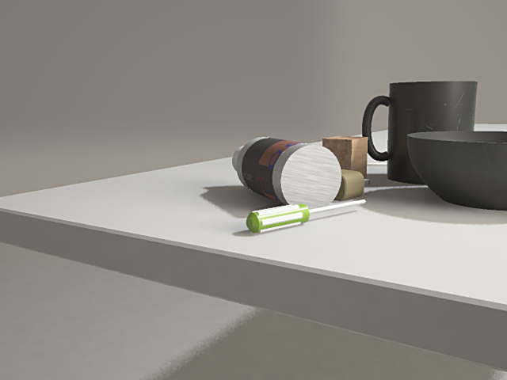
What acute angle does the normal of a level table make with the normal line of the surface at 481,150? 86°.
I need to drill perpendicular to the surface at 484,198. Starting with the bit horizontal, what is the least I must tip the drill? 44°.
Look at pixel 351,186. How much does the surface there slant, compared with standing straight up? 1°.
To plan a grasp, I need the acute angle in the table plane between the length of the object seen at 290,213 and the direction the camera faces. 53°.
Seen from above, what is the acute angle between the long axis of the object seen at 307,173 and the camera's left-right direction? 67°.
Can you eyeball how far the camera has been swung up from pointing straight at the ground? 80°.
